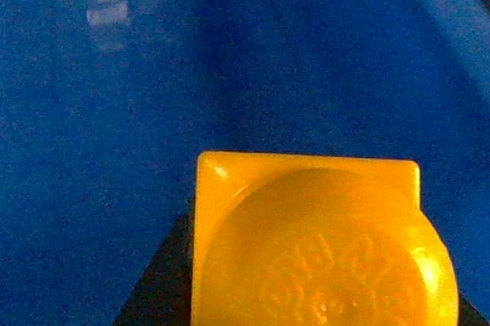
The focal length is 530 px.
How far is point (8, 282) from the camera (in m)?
0.317
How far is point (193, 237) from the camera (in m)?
0.084
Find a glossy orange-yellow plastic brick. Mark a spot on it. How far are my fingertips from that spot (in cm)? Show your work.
Where the fingertips would meet: pixel (273, 237), depth: about 10.0 cm
Glossy orange-yellow plastic brick: pixel (326, 299), depth: about 6.1 cm
Ahead = object depth - fingertip depth = 6.1 - 10.0 = -3.9 cm
Right of the fingertips: about 0.3 cm
Down from the fingertips: about -0.2 cm
Distance = sqrt(ahead^2 + right^2 + down^2) = sqrt((-3.9)^2 + 0.3^2 + (-0.2)^2) = 3.9 cm
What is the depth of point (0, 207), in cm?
34.6
